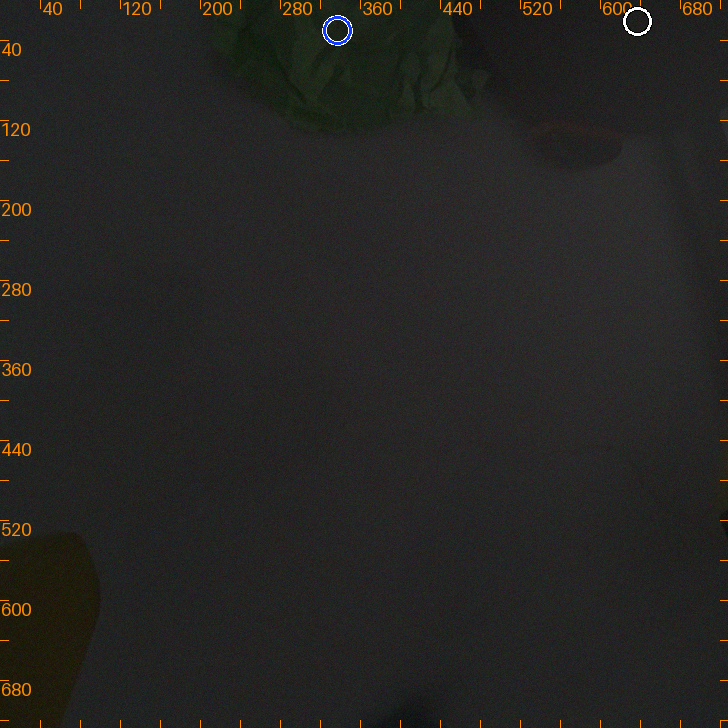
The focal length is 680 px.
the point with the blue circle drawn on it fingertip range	142 millimeters
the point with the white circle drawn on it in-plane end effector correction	right 68 millimeters, up 62 millimeters
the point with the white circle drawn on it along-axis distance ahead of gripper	171 millimeters
